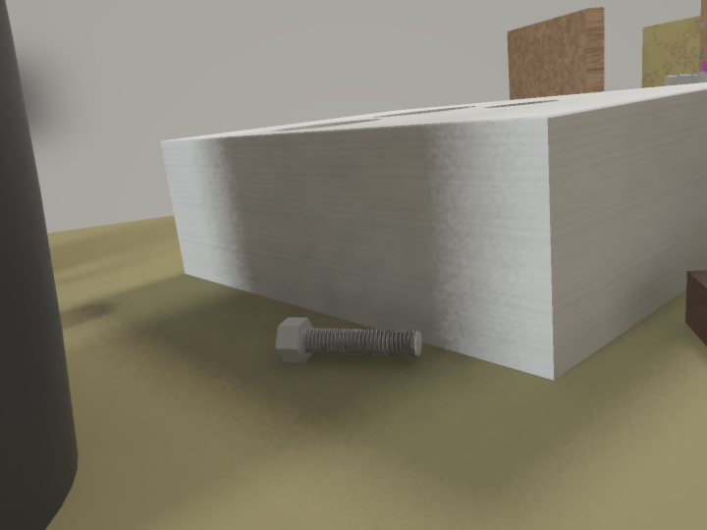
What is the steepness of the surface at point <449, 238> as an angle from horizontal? approximately 90 degrees
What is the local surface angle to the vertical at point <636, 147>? approximately 0 degrees
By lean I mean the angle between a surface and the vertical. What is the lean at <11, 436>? approximately 6 degrees
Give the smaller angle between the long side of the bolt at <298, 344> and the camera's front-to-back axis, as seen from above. approximately 70 degrees
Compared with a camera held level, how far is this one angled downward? approximately 15 degrees
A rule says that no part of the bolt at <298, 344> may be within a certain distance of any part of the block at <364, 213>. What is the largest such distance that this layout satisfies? approximately 0.3 inches
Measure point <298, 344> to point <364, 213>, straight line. approximately 1.9 inches
